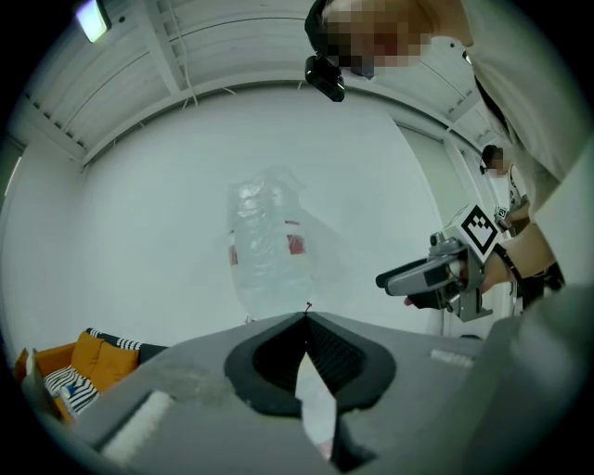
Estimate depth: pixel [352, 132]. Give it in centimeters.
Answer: About 91.1 centimeters from the camera.
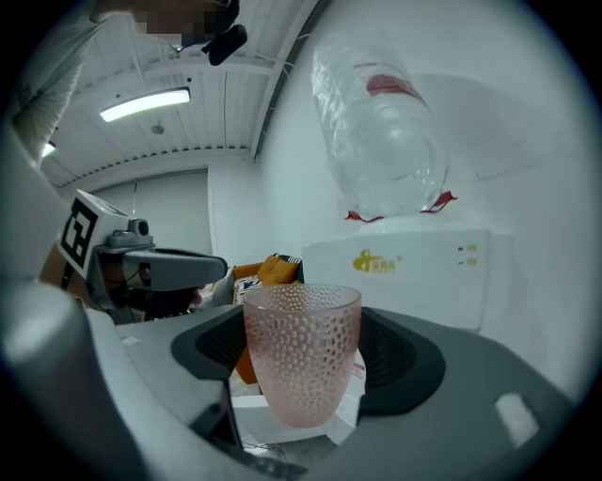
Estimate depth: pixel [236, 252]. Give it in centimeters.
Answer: About 251.0 centimeters from the camera.
